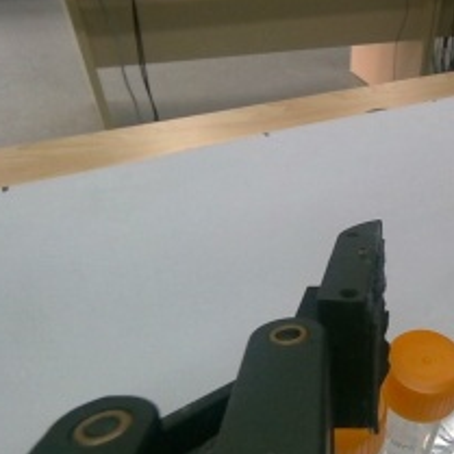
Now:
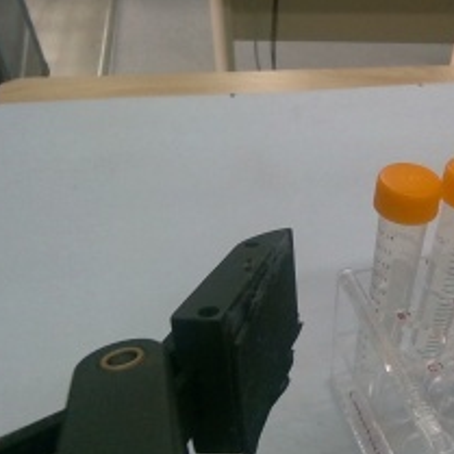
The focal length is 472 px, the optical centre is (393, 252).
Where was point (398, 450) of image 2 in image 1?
out of view
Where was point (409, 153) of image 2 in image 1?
[243, 240]
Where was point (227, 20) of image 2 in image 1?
[84, 48]
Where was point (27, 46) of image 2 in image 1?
out of view
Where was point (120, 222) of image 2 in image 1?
out of view
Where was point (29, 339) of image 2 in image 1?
out of view
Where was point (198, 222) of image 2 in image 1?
out of view
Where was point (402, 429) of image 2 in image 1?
out of view
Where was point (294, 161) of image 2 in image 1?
[78, 285]
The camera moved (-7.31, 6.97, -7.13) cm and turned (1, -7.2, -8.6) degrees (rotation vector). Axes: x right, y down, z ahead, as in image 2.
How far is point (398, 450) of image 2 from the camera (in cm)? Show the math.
In image 1: out of view, so can't triangulate
Depth ≈ 18.8 cm
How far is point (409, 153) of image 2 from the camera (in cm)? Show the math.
In image 1: (243, 240)
Lens distortion: small
With the camera's turn undone = (243, 240) rotated by (-1, 7.2, 8.6) degrees = (309, 231)
Parallax in x = 309 − 409 = -100 px
Pixels from centre = 309 − 393 = -84 px
Depth = (focal length × move right − pixels from centre × move ahead) ÷ parallax = (472 × (-7.31) − (-84) × (-7.13)) ÷ (-100) = (-3450.32 − 598.92) ÷ (-100) = -4049.24 ÷ (-100) = 40.5 cm
